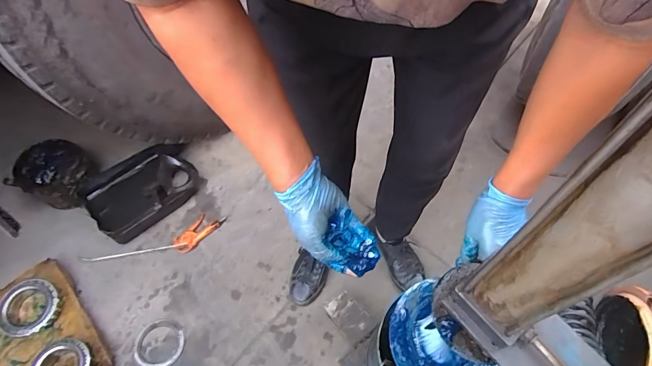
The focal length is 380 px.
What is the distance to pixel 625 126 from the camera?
6.41 inches

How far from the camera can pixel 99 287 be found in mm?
1080

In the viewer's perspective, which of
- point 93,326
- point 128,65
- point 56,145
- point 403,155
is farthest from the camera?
point 56,145

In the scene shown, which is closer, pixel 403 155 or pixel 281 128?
pixel 281 128

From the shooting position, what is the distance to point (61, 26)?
0.76m

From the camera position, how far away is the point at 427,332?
1.844 ft

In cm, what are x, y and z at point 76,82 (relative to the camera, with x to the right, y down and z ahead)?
(-51.4, -20.6, 84.5)

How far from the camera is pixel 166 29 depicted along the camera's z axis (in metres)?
0.34

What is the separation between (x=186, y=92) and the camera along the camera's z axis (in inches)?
41.85

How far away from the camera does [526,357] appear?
36.3cm

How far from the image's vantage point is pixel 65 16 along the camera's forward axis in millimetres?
753

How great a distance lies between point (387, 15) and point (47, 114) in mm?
1375

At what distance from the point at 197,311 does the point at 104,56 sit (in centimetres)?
64.7

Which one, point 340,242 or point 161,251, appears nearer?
point 340,242

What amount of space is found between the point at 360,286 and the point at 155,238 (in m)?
0.62

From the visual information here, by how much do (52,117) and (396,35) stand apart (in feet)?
4.14

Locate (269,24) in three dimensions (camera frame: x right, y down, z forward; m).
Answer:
(-0.068, -0.194, 0.482)

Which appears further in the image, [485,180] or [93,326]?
[485,180]

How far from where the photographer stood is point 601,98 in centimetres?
35.0

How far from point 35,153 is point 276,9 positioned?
103.4 cm

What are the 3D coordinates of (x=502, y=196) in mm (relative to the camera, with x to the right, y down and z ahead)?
(229, 18, 469)

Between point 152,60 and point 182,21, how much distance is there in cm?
69.7

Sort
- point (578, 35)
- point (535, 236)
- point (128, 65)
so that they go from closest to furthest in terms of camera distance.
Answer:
point (535, 236)
point (578, 35)
point (128, 65)
